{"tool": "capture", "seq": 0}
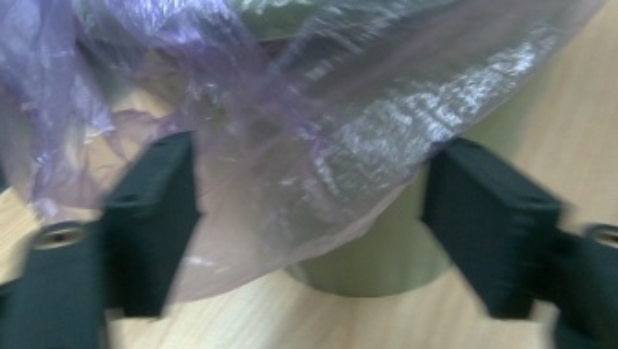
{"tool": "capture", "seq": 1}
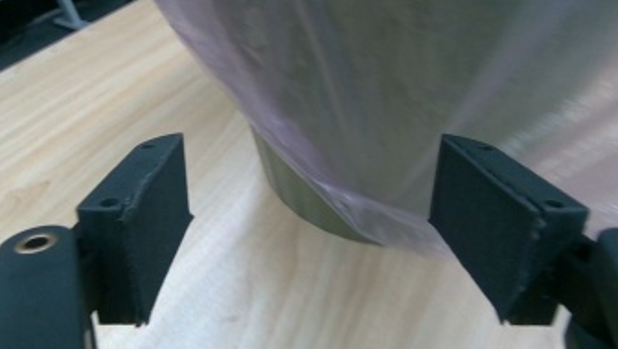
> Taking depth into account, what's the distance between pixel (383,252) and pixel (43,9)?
228.4 centimeters.
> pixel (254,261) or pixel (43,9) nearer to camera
Pixel (254,261).
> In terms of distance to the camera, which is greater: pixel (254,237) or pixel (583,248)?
Pixel (254,237).
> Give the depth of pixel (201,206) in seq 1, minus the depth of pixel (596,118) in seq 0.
-6.3 centimeters.
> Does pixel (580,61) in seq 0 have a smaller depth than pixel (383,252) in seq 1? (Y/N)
N.
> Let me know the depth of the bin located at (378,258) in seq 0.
20.7 centimeters.
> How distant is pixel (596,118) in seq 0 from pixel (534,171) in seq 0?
7.3 centimeters.
